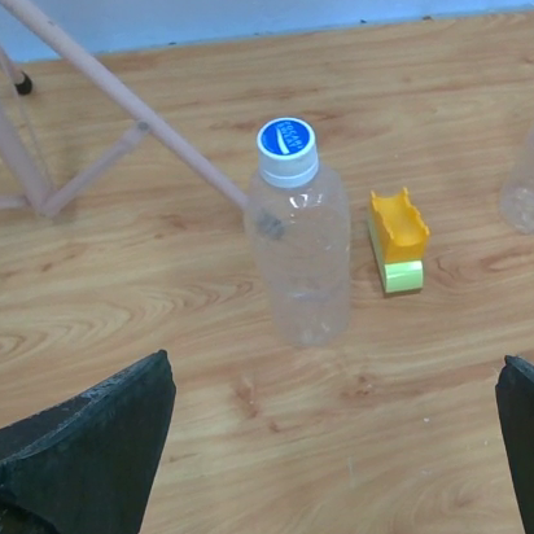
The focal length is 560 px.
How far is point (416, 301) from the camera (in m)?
0.481
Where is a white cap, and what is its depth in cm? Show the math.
Location: (287, 135)
Opposite edges: (284, 117), (290, 187)
Size in the image = sqrt((290 - 284)^2 + (187 - 117)^2) = 70 px
True size: about 3.6 cm
Depth = focal length * true size / size in the image = 560 * 3.6 / 70 = 28.8 cm
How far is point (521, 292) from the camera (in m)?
0.492
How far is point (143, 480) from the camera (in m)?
0.126
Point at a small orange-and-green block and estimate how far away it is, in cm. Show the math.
Location: (397, 228)
Opposite edges: (394, 195), (408, 291)
Size in the image = sqrt((408 - 394)^2 + (291 - 195)^2) = 97 px
True size: about 8.5 cm
Depth = focal length * true size / size in the image = 560 * 8.5 / 97 = 49.1 cm
